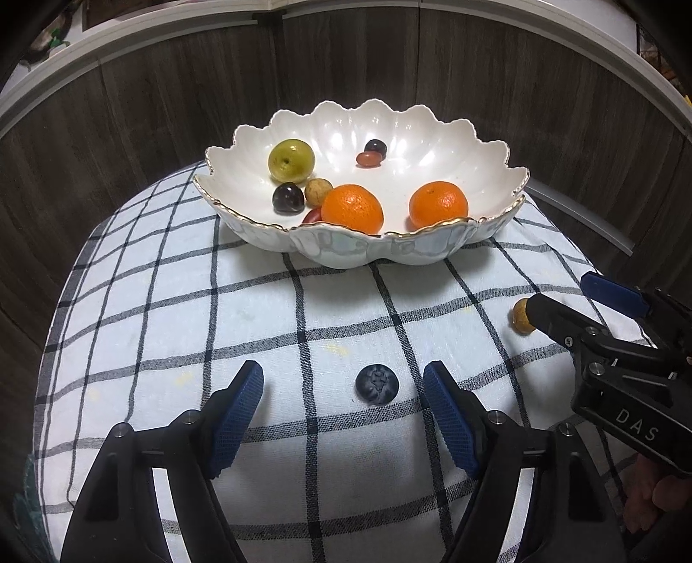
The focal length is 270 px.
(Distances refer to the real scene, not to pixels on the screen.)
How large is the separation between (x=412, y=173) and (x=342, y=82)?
406mm

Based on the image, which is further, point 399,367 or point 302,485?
point 399,367

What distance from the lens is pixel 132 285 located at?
18.5cm

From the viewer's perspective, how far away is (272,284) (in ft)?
0.602

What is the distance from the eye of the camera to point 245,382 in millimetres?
97

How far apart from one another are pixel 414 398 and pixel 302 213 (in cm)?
17.3

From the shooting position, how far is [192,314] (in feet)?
0.549

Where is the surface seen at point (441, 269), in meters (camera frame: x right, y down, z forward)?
(0.074, -0.019, 0.188)

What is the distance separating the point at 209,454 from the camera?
62mm

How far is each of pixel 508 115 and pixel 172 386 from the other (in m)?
0.610

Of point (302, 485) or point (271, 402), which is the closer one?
point (302, 485)

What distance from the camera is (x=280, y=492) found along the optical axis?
100mm

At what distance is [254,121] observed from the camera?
0.558m

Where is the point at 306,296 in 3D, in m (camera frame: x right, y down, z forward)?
(-0.024, 0.001, 0.176)

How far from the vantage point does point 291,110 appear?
0.589 meters

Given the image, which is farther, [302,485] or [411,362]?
[411,362]

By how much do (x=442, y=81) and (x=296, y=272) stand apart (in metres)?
0.488
